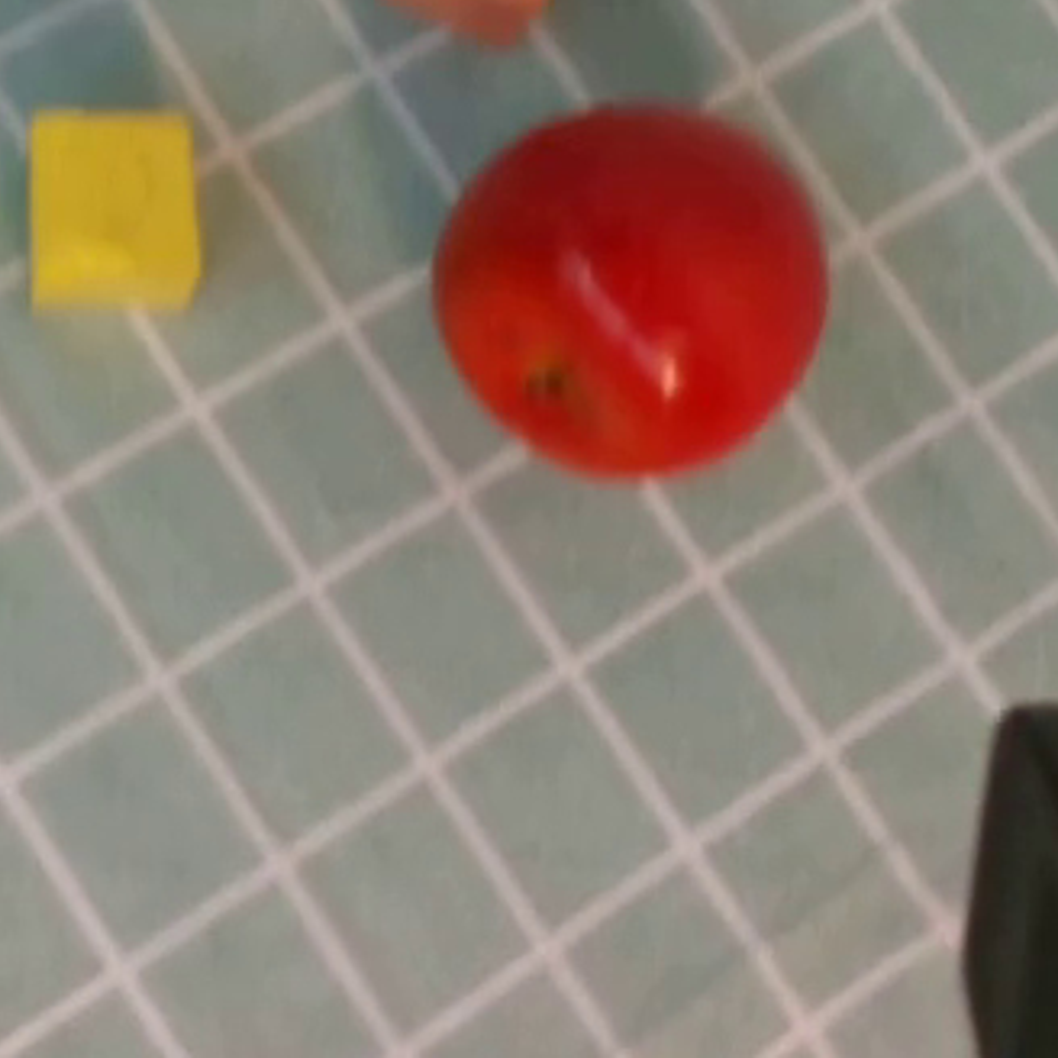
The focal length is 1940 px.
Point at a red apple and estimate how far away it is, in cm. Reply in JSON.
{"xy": [630, 269], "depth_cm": 39.6}
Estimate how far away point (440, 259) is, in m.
0.429
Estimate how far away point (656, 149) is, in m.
0.408
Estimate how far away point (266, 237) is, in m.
0.463
